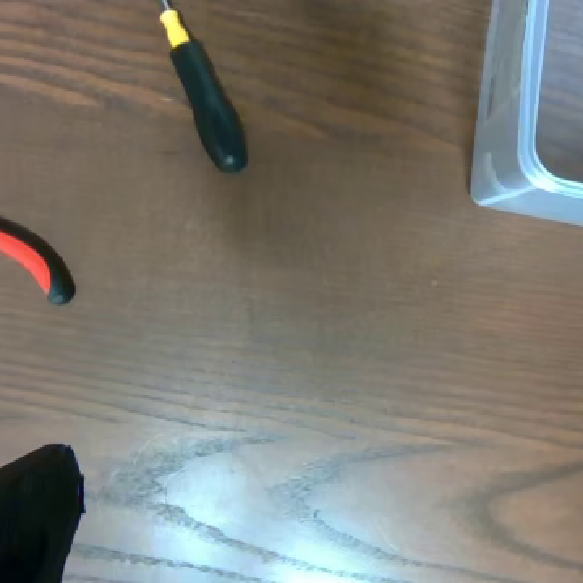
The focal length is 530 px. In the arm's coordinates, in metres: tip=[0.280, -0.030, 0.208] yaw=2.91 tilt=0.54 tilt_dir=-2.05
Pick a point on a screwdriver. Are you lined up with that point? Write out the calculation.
Screwdriver: pixel (217, 122)
Where the gripper would land: (283, 374)
Error right in the picture ≈ -0.041 m
Error up in the picture ≈ 0.144 m
Picture right, in the arm's axes = (cos(yaw), sin(yaw)) = (cos(2.91), sin(2.91)) = (-0.973, 0.230)
Picture up, in the arm's axes = (-sin(yaw), cos(yaw)) = (-0.230, -0.973)
Move = error right · picture right + error up · picture up = -0.041 · (-0.973, 0.230) + 0.144 · (-0.230, -0.973) = (0.007, -0.150) m
New position = tip + move = (0.280, -0.030) + (0.007, -0.150) = (0.287, -0.180) m
Length of the move = √(0.007² + (-0.150)²) = 0.150 m
Lined up (within 0.02 m)? 0.150 ≥ 0.02, so no
